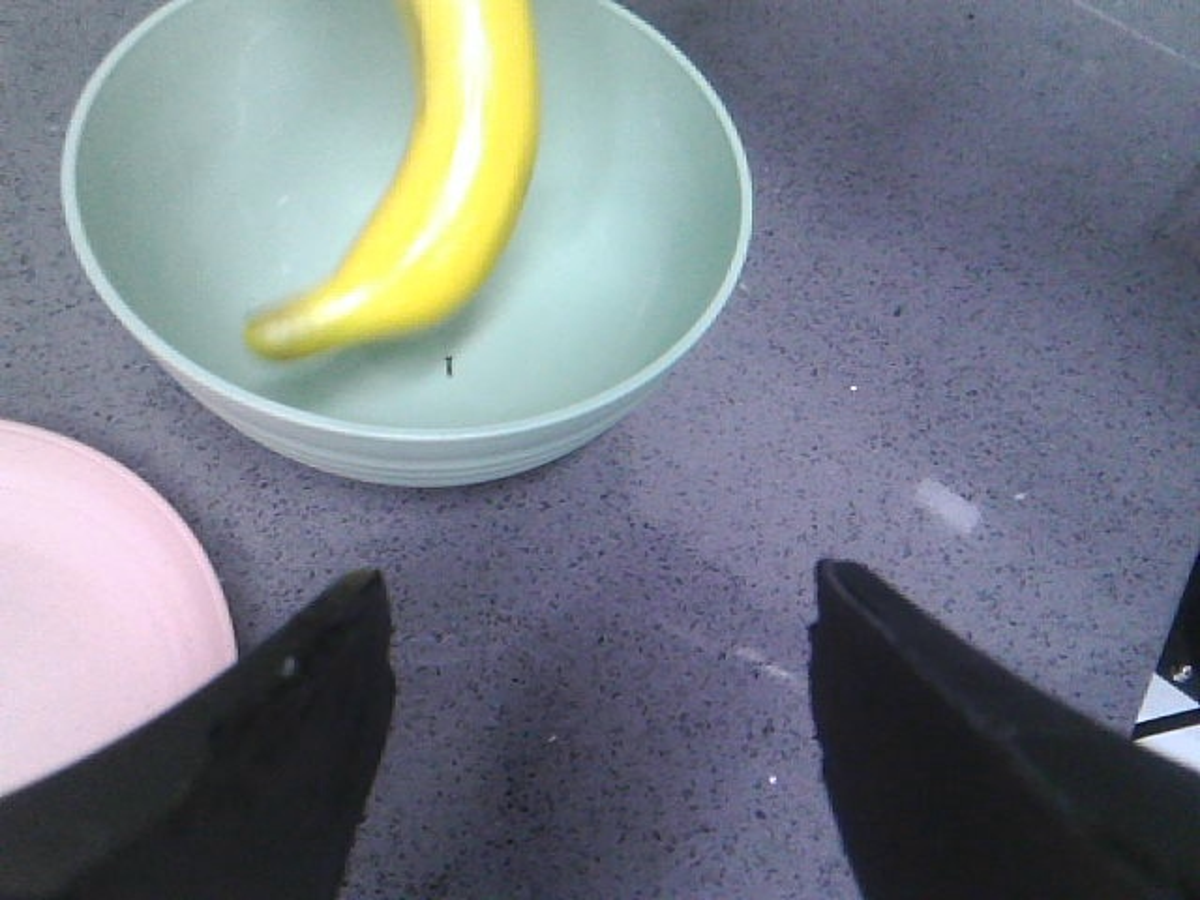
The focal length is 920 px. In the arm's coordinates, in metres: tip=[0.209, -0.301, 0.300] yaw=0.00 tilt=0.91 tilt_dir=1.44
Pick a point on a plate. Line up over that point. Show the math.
Plate: at (115, 614)
Spot straight below the gripper: (474, 845)
Gap right in the image ~ -0.111 m
Gap up in the image ~ 0.058 m
Image right, in the arm's axes = (cos(yaw), sin(yaw)) = (cos(0.00), sin(0.00)) = (1.000, 0.000)
Image up, in the arm's axes = (-sin(yaw), cos(yaw)) = (0.000, 1.000)
Move = gap right * image right + gap up * image up = -0.111 * (1.000, 0.000) + 0.058 * (0.000, 1.000) = (-0.111, 0.058) m
Target = tip + move = (0.209, -0.301) + (-0.111, 0.058) = (0.098, -0.243) m
Length of the move = sqrt((-0.111)**2 + 0.058**2) = 0.125 m
Lined up before the move (within 0.02 m)? 0.125 >= 0.02, so no
